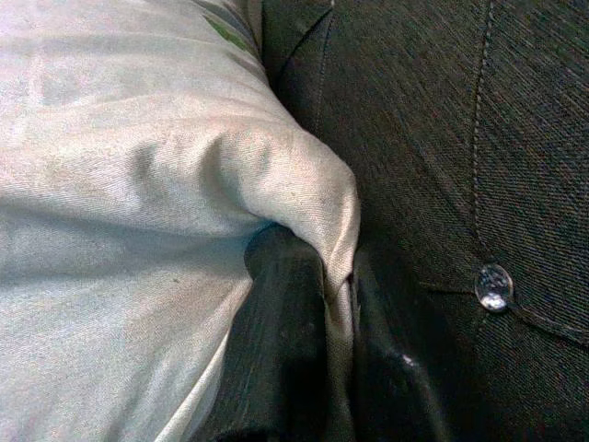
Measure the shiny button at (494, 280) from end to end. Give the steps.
Actual size ≈ 1.8 cm
Edges: (494, 262), (494, 312)
Apparent size = 312 − 262 = 50 px
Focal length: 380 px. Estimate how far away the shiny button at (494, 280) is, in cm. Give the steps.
Distance = focal length × actual size / apparent size = 380 × 1.8 / 50 = 13.7 cm
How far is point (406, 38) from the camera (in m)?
0.164
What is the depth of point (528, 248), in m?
0.115
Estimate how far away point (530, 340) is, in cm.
11.8
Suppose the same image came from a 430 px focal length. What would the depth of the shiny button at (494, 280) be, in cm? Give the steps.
Distance = focal length × actual size / apparent size = 430 × 1.8 / 50 = 15.5 cm
